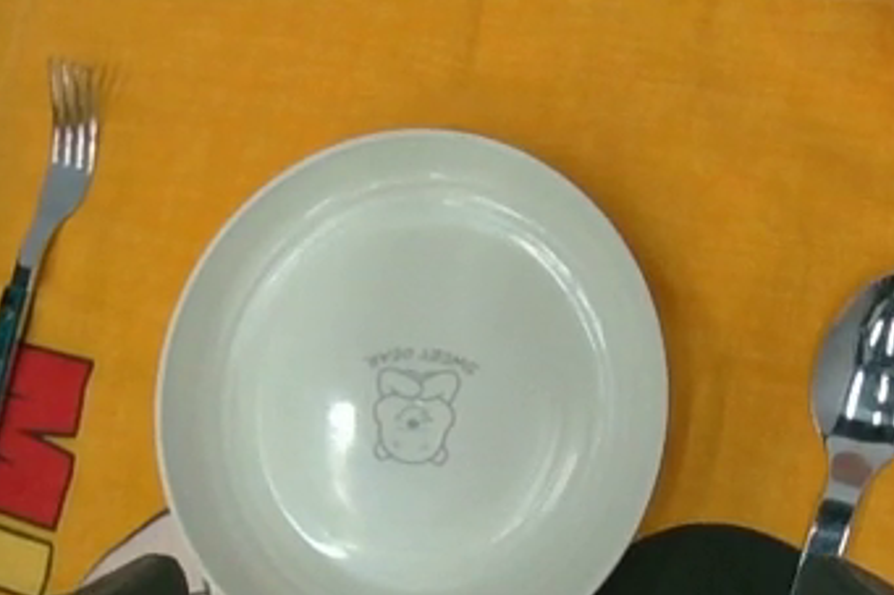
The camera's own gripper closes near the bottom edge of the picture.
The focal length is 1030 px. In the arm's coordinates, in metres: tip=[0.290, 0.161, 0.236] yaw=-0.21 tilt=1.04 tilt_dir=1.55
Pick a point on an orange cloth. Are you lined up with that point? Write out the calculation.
Orange cloth: at (667, 22)
Going straight down, the gripper lands at: (686, 578)
Error right in the picture ≈ -0.003 m
Error up in the picture ≈ 0.202 m
Picture right, in the arm's axes = (cos(yaw), sin(yaw)) = (cos(-0.21), sin(-0.21)) = (0.978, -0.208)
Picture up, in the arm's axes = (-sin(yaw), cos(yaw)) = (0.208, 0.978)
Move = error right · picture right + error up · picture up = -0.003 · (0.978, -0.208) + 0.202 · (0.208, 0.978) = (0.039, 0.198) m
New position = tip + move = (0.290, 0.161) + (0.039, 0.198) = (0.329, 0.359) m
Length of the move = √(0.039² + 0.198²) = 0.202 m
Lined up (within 0.02 m)? 0.202 ≥ 0.02, so no
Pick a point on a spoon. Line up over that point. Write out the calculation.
Spoon: at (884, 360)
Going straight down, the gripper lands at: (686, 578)
Error right in the picture ≈ 0.066 m
Error up in the picture ≈ 0.068 m
Picture right, in the arm's axes = (cos(yaw), sin(yaw)) = (cos(-0.21), sin(-0.21)) = (0.978, -0.208)
Picture up, in the arm's axes = (-sin(yaw), cos(yaw)) = (0.208, 0.978)
Move = error right · picture right + error up · picture up = 0.066 · (0.978, -0.208) + 0.068 · (0.208, 0.978) = (0.079, 0.053) m
New position = tip + move = (0.290, 0.161) + (0.079, 0.053) = (0.369, 0.214) m
Length of the move = √(0.079² + 0.053²) = 0.095 m
Lined up before the move (within 0.02 m)? 0.095 ≥ 0.02, so no
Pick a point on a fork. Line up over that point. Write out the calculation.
Fork: at (74, 85)
Going straight down, the gripper lands at: (686, 578)
Error right in the picture ≈ -0.266 m
Error up in the picture ≈ 0.215 m
Picture right, in the arm's axes = (cos(yaw), sin(yaw)) = (cos(-0.21), sin(-0.21)) = (0.978, -0.208)
Picture up, in the arm's axes = (-sin(yaw), cos(yaw)) = (0.208, 0.978)
Move = error right · picture right + error up · picture up = -0.266 · (0.978, -0.208) + 0.215 · (0.208, 0.978) = (-0.215, 0.266) m
New position = tip + move = (0.290, 0.161) + (-0.215, 0.266) = (0.075, 0.427) m
Length of the move = √((-0.215)² + 0.266²) = 0.342 m
Lined up before the move (within 0.02 m)? 0.342 ≥ 0.02, so no
